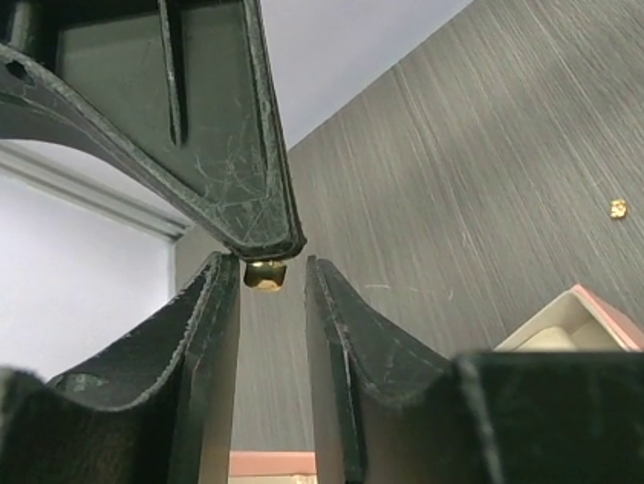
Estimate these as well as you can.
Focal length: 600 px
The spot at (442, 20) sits 0.671m from the camera.
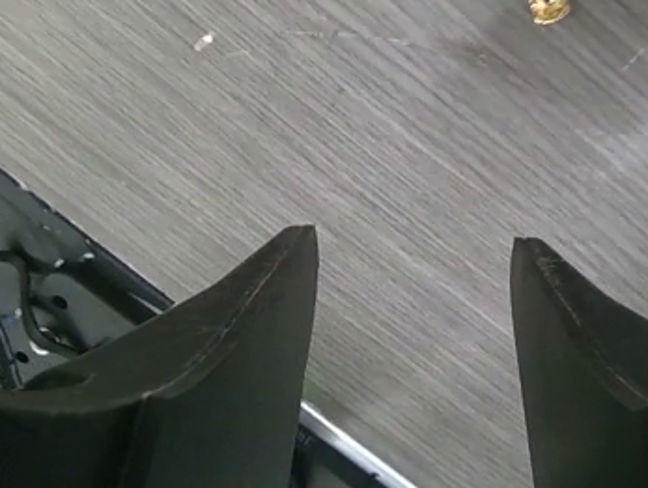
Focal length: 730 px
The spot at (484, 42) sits 0.194m from the camera.
